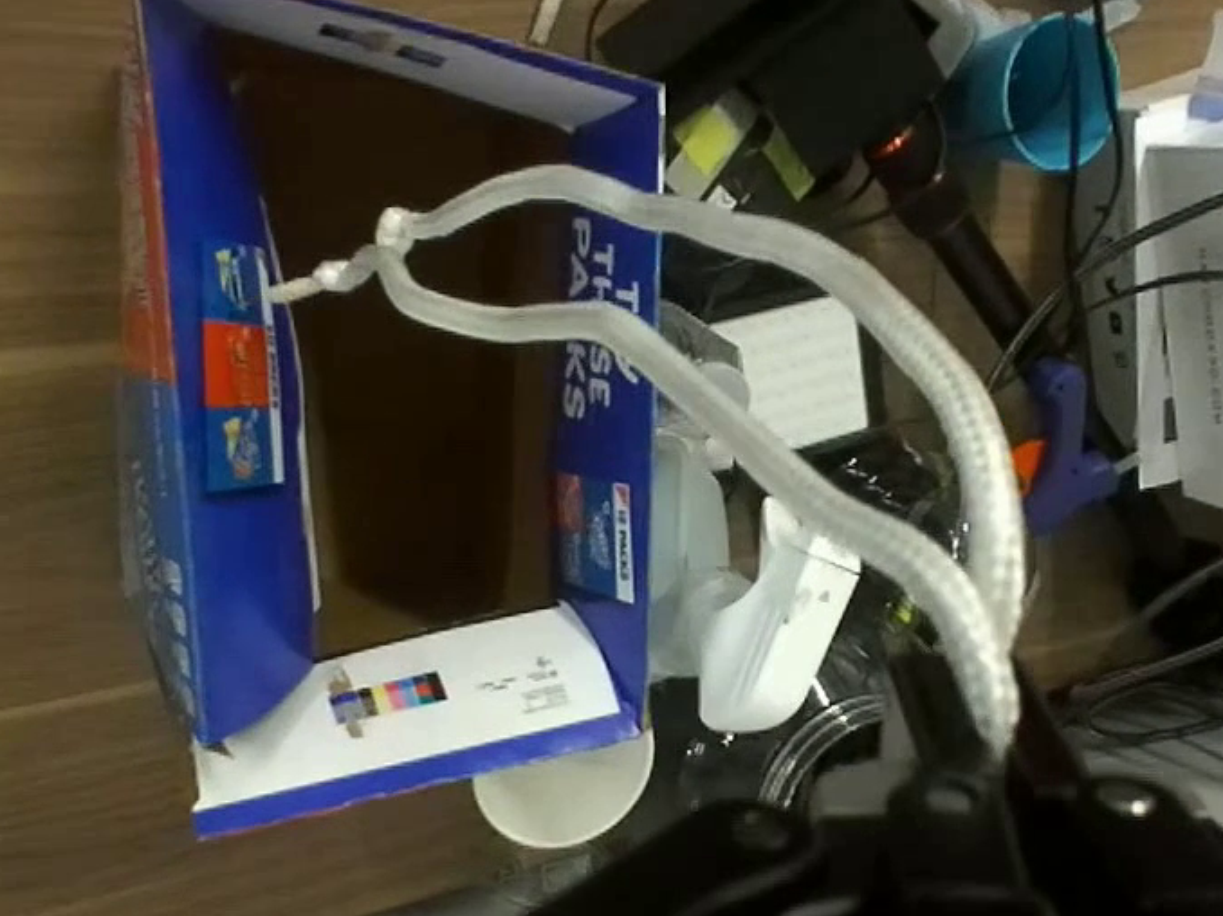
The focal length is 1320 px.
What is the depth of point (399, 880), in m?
0.73
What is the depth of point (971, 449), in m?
0.17
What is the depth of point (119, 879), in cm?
66.6
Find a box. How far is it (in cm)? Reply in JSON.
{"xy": [383, 471], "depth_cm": 66.2}
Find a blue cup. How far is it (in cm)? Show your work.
Pixel: (1041, 65)
Endpoints: (1029, 22), (1029, 166)
Apparent size = 166 - 22 = 144 px
True size ≈ 7.1 cm
Depth = focal length * true size / apparent size = 1320 * 7.1 / 144 = 65.1 cm
